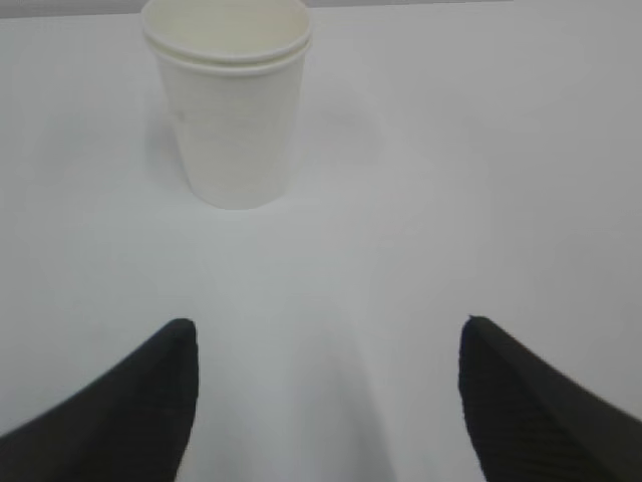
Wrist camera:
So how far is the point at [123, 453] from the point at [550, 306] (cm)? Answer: Just about 18.6 cm.
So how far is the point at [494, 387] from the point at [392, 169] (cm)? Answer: Just about 18.7 cm.
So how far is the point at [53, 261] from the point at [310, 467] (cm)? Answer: Just about 14.0 cm.
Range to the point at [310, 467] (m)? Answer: That's 0.161 m.
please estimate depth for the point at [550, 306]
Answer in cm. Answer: About 21.3 cm.
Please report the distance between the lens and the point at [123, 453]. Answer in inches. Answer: Maybe 3.1 in.
